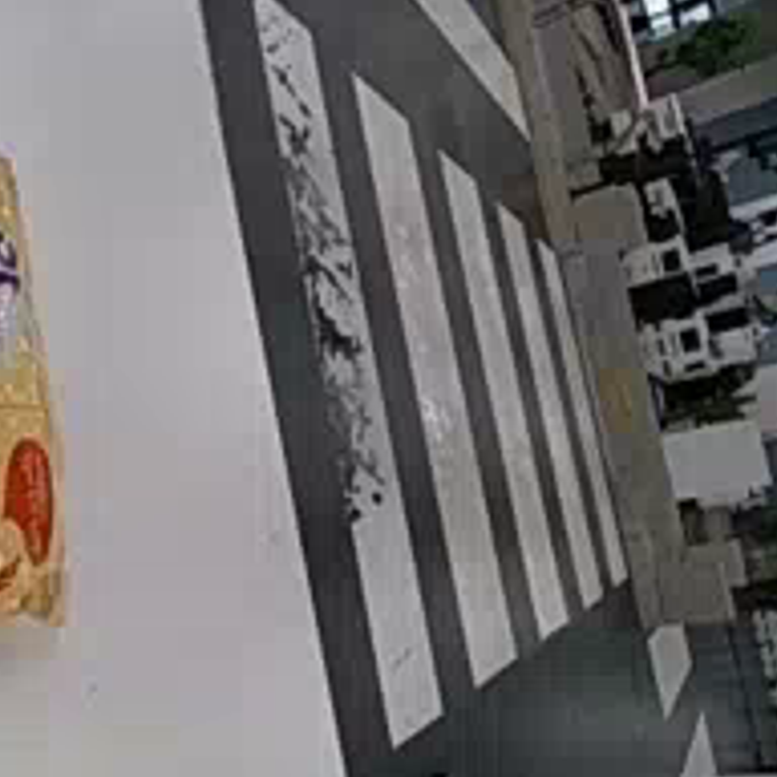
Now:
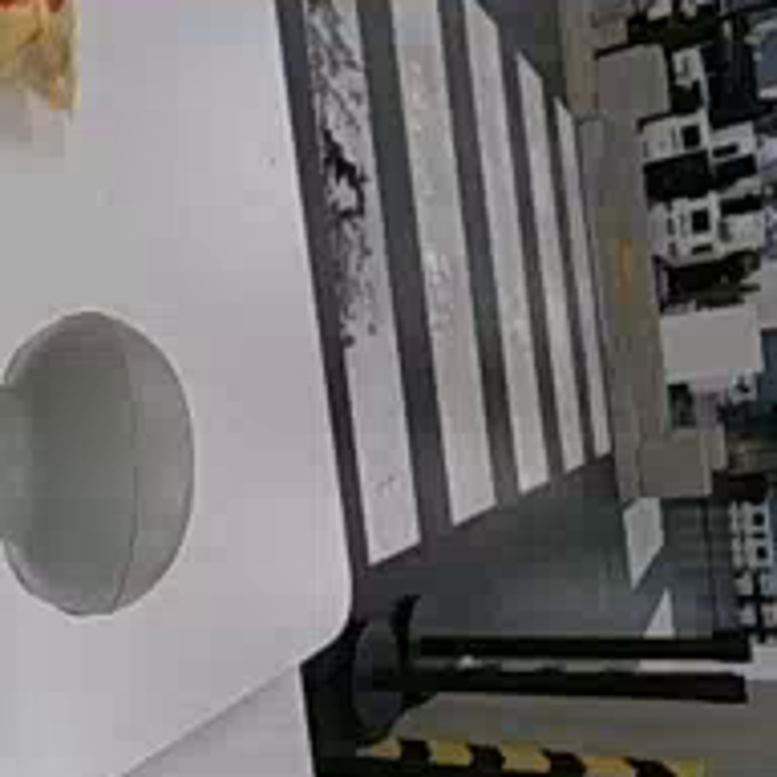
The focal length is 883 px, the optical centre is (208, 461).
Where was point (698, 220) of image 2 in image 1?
[687, 339]
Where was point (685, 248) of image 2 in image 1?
[678, 366]
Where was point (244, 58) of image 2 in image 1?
[236, 439]
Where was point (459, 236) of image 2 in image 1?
[456, 388]
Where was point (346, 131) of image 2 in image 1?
[338, 305]
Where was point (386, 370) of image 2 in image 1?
[395, 538]
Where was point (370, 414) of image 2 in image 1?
[382, 587]
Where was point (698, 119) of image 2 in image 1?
[676, 244]
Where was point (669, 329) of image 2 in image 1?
[672, 447]
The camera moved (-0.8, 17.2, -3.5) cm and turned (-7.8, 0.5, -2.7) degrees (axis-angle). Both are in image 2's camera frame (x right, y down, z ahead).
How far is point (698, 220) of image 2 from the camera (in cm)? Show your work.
Same point in image 1: (687, 339)
Lens distortion: small
With the camera's turn undone = (687, 339) rotated by (7.8, -0.5, 2.7) degrees = (698, 238)
Disparity in y = 238 − 220 = 18 px
Pixels from centre = 238 − 461 = -223 px
Depth = (focal length × move down − pixels from centre × move ahead) / disparity = (883 × 17.2 − (-223) × (-3.5)) / 18 = (15187.6 − 780.5) / 18 = 14407.1 / 18 = 800.4 cm
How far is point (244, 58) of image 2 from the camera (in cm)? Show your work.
Same point in image 1: (236, 439)
Lens distortion: small
With the camera's turn undone = (236, 439) rotated by (7.8, -0.5, 2.7) degrees = (232, 319)
Disparity in y = 319 − 58 = 261 px
Pixels from centre = 319 − 461 = -142 px
Depth = (focal length × move down − pixels from centre × move ahead) / disparity = (883 × 17.2 − (-142) × (-3.5)) / 261 = (15187.6 − 497) / 261 = 14690.6 / 261 = 56.3 cm
